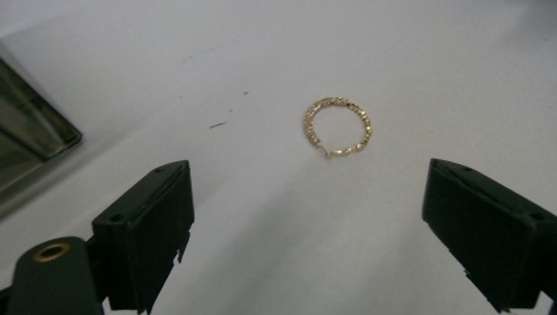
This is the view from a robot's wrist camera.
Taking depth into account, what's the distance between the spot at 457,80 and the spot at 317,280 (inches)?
Approximately 7.0 inches
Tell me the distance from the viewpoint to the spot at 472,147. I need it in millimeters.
Approximately 180 millimeters
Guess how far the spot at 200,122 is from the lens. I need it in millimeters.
Approximately 185 millimeters
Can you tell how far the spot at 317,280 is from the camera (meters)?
Approximately 0.140 meters
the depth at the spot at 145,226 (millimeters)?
Approximately 67 millimeters
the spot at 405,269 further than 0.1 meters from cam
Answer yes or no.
Yes
